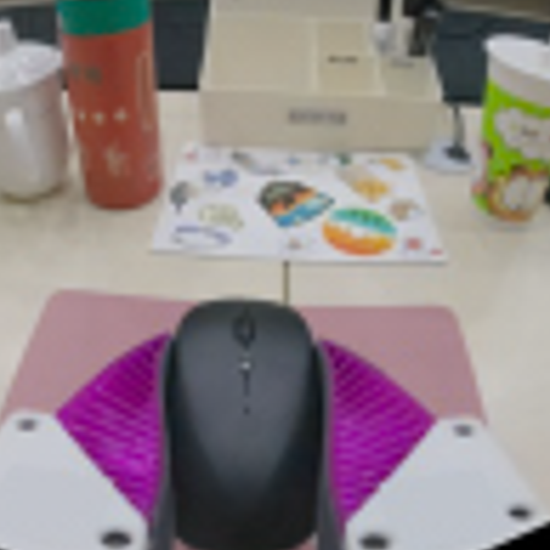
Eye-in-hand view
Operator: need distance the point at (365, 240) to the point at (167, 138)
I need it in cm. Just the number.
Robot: 21.8
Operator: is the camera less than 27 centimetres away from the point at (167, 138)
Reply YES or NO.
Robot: NO
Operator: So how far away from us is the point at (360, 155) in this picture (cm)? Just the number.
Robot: 43.8
